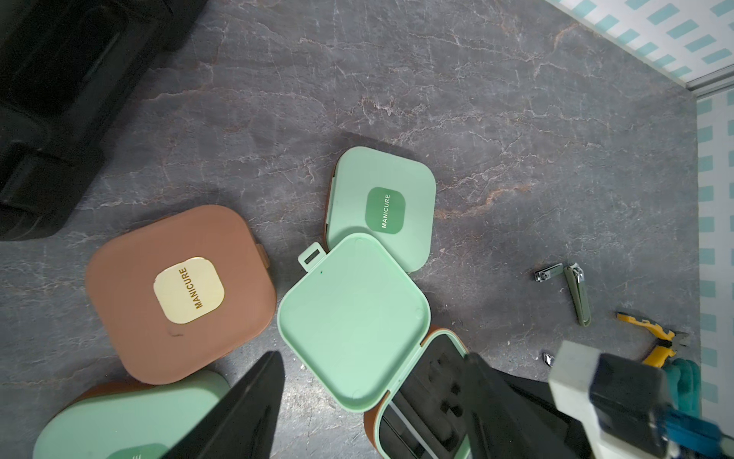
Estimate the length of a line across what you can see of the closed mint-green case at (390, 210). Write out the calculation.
Real span ≈ 10.7 cm
Opposite edges: (329, 193), (432, 222)
Apparent span = sqrt((432 - 329)^2 + (222 - 193)^2) = 107 px
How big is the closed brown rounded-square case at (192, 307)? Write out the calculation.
Real span ≈ 10.4 cm
Opposite edges: (151, 224), (218, 357)
Apparent span = sqrt((218 - 151)^2 + (357 - 224)^2) = 149 px
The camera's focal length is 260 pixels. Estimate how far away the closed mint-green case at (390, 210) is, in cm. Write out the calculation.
Depth = focal length * real span / apparent span = 260 * 10.7 / 107 = 26.0 cm
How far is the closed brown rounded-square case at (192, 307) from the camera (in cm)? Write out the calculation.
Depth = focal length * real span / apparent span = 260 * 10.4 / 149 = 18.1 cm
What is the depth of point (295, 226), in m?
0.24
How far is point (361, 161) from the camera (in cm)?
24.1
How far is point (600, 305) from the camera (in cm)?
38.1
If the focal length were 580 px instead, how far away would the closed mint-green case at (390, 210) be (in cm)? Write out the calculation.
Depth = focal length * real span / apparent span = 580 * 10.7 / 107 = 58.0 cm
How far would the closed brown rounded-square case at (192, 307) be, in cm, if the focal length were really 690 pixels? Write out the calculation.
Depth = focal length * real span / apparent span = 690 * 10.4 / 149 = 48.2 cm
